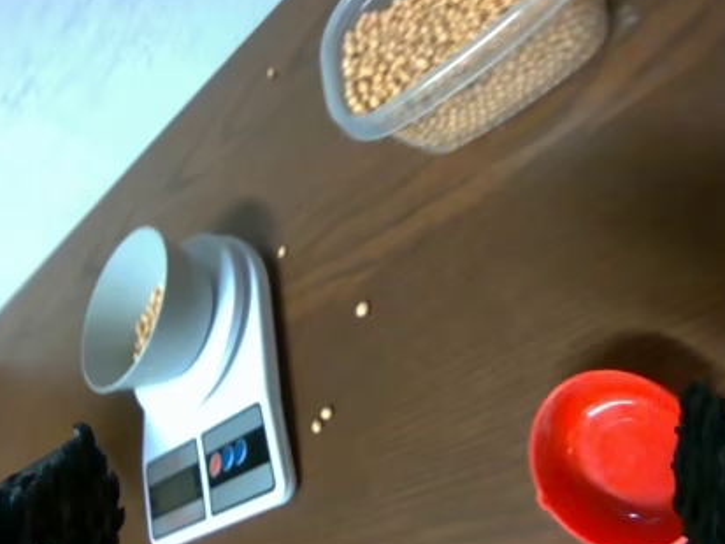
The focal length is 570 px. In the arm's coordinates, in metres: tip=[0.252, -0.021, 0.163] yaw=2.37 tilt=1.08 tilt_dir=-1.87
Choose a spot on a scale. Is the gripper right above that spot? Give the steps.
Scale: pixel (216, 464)
Where the gripper would land: (678, 518)
Error right in the image ≈ -0.279 m
Error up in the image ≈ 0.041 m
Image right, in the arm's axes = (cos(yaw), sin(yaw)) = (cos(2.37), sin(2.37)) = (-0.717, 0.697)
Image up, in the arm's axes = (-sin(yaw), cos(yaw)) = (-0.697, -0.717)
Move = error right × image right + error up × image up = -0.279 × (-0.717, 0.697) + 0.041 × (-0.697, -0.717) = (0.171, -0.224) m
New position = tip + move = (0.252, -0.021) + (0.171, -0.224) = (0.423, -0.245) m
Length of the move = √(0.171² + (-0.224)²) = 0.282 m
Lined up (within 0.02 m)? 0.282 ≥ 0.02, so no
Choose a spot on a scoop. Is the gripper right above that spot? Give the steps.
Scoop: pixel (608, 416)
Where the gripper would land: (678, 518)
Error right in the image ≈ -0.014 m
Error up in the image ≈ 0.037 m
Image right, in the arm's axes = (cos(yaw), sin(yaw)) = (cos(2.37), sin(2.37)) = (-0.717, 0.697)
Image up, in the arm's axes = (-sin(yaw), cos(yaw)) = (-0.697, -0.717)
Move = error right × image right + error up × image up = -0.014 × (-0.717, 0.697) + 0.037 × (-0.697, -0.717) = (-0.016, -0.036) m
New position = tip + move = (0.252, -0.021) + (-0.016, -0.036) = (0.236, -0.057) m
Length of the move = √((-0.016)² + (-0.036)²) = 0.039 m
Lined up (within 0.02 m)? 0.039 ≥ 0.02, so no
